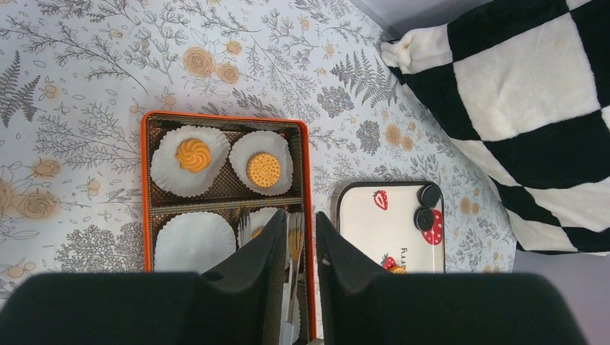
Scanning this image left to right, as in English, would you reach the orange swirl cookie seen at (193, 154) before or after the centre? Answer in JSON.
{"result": "before"}
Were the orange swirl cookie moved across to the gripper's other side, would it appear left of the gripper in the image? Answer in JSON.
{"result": "no"}
